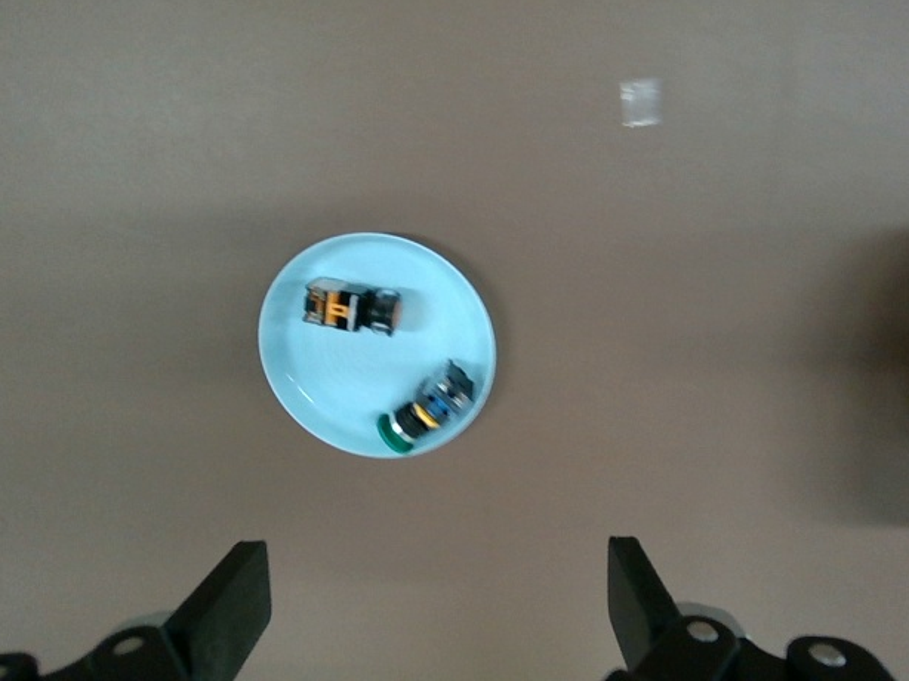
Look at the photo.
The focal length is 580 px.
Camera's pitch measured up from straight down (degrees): 20
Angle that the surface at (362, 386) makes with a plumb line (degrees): 89
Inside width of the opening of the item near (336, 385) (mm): 177
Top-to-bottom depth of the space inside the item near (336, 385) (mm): 15
